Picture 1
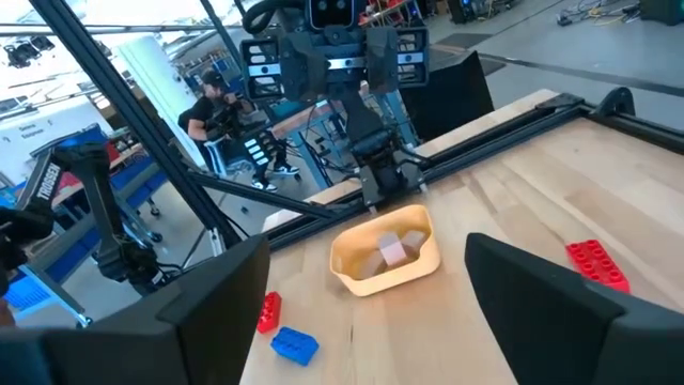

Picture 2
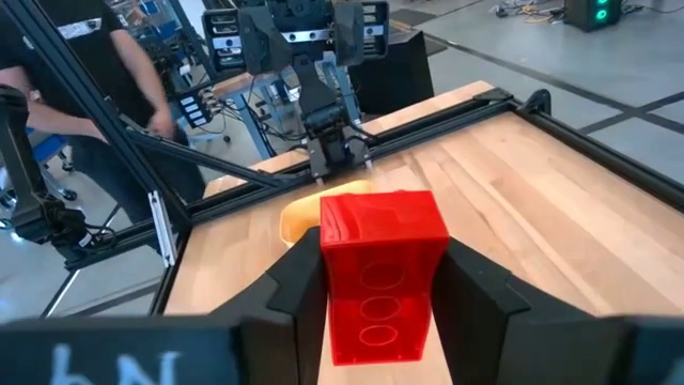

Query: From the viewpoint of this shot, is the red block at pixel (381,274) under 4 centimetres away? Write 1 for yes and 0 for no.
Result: 0
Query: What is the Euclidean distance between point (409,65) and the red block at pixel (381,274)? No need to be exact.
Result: 255 centimetres
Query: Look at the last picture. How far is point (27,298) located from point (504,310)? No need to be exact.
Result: 313 centimetres
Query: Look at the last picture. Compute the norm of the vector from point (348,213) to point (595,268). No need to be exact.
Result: 41 centimetres
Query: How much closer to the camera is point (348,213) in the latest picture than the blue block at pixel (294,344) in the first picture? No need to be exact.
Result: 36 centimetres
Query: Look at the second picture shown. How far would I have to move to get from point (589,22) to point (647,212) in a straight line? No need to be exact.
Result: 342 centimetres
